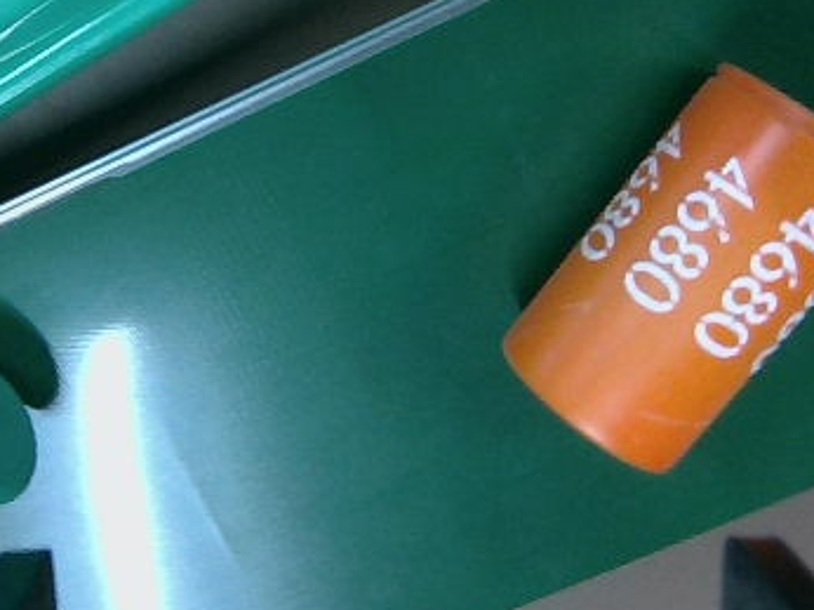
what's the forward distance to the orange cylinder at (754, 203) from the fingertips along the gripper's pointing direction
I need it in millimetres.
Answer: The orange cylinder at (754, 203) lies ahead of the gripper tips, along the gripper axis, by 66 millimetres.
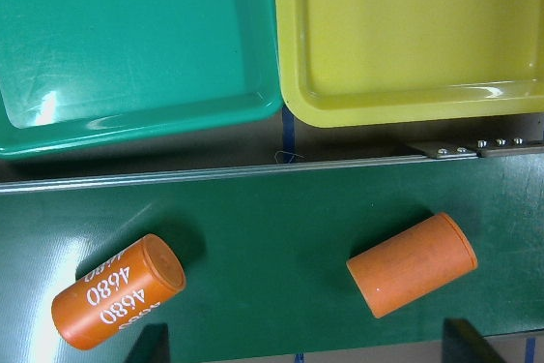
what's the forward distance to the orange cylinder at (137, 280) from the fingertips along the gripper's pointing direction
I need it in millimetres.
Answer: The orange cylinder at (137, 280) lies ahead of the gripper tips, along the gripper axis, by 134 millimetres.
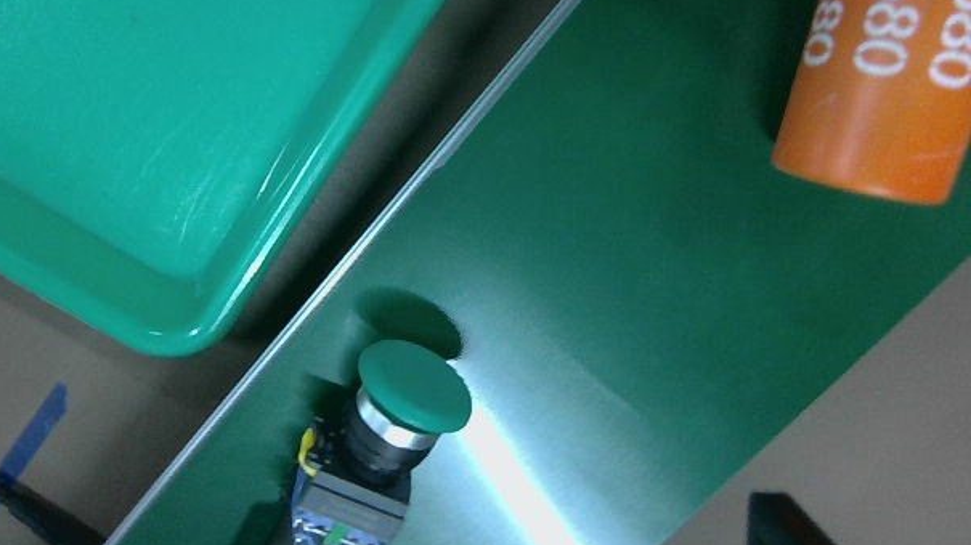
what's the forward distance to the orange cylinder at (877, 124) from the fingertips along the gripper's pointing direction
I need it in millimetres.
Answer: The orange cylinder at (877, 124) lies ahead of the gripper tips, along the gripper axis, by 39 millimetres.
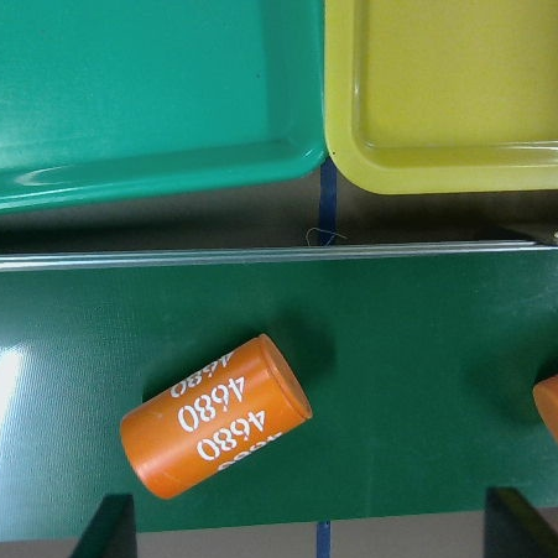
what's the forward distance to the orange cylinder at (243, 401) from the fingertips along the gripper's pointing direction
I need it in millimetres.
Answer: The orange cylinder at (243, 401) lies ahead of the gripper tips, along the gripper axis, by 91 millimetres.
